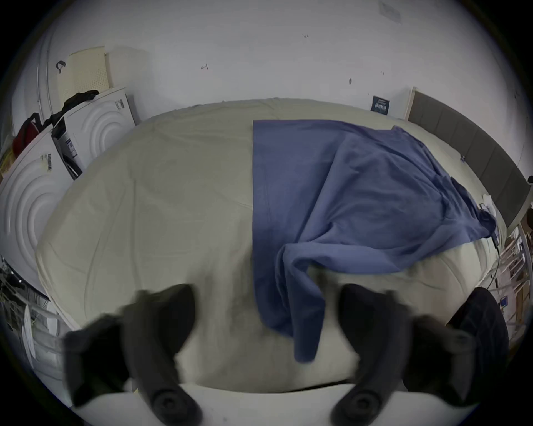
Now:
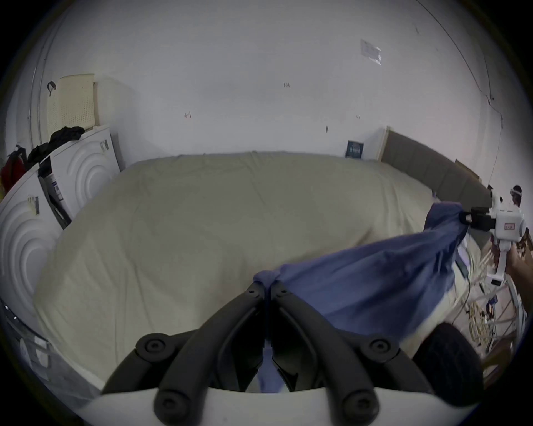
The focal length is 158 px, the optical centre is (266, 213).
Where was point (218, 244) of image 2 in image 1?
[231, 138]
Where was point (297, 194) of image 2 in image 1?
[323, 117]
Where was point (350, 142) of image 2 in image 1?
[375, 98]
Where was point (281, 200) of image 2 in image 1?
[305, 117]
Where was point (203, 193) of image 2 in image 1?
[219, 115]
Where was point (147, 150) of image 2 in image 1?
[163, 105]
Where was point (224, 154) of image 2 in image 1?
[243, 100]
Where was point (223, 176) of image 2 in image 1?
[241, 107]
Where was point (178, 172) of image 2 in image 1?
[194, 111]
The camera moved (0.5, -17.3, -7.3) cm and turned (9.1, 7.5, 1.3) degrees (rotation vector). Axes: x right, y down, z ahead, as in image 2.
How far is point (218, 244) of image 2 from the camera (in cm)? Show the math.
Same point in image 1: (231, 138)
Lens distortion: too large to triangulate
Depth ≈ 36.0 cm
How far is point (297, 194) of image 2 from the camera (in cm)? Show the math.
Same point in image 1: (323, 117)
Lens distortion: too large to triangulate
Depth ≈ 56.2 cm
